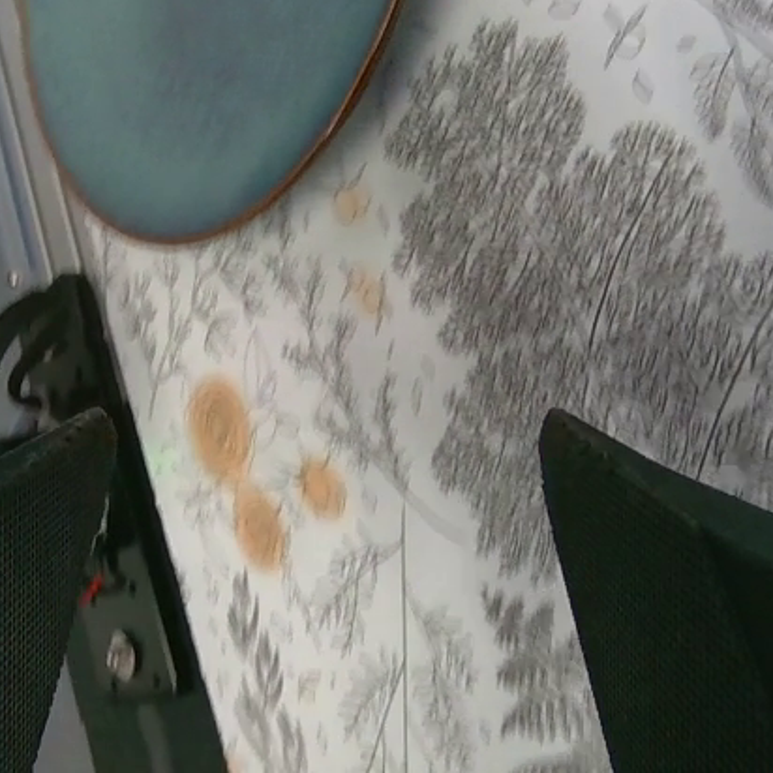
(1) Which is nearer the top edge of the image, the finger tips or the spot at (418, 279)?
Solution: The spot at (418, 279) is closer to the top edge than the finger tips.
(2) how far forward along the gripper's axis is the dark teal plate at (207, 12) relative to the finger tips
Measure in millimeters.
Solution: 167 mm or so.
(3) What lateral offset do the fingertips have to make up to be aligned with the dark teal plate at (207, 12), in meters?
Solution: Should be 0.042 m to the left.
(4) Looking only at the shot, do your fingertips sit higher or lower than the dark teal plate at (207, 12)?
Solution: The fingertips are lower in the shot.
